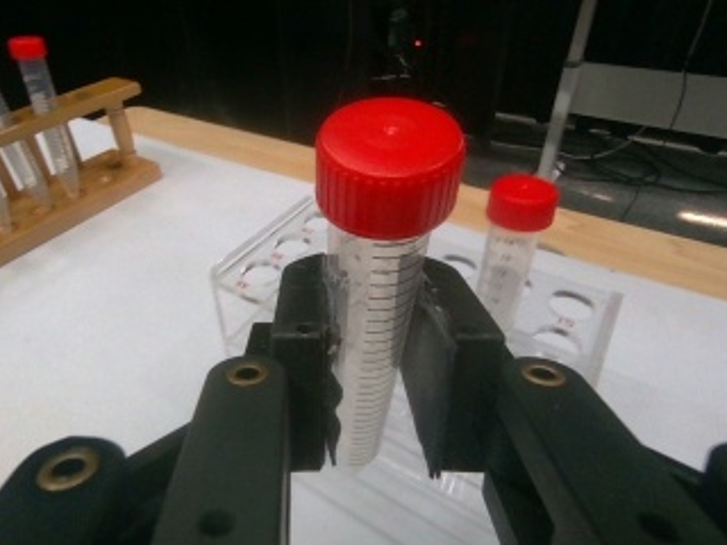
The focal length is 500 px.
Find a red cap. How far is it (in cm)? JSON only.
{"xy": [389, 144], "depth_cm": 5.5}
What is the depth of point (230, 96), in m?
1.568
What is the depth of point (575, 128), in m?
1.932
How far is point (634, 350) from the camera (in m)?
0.265
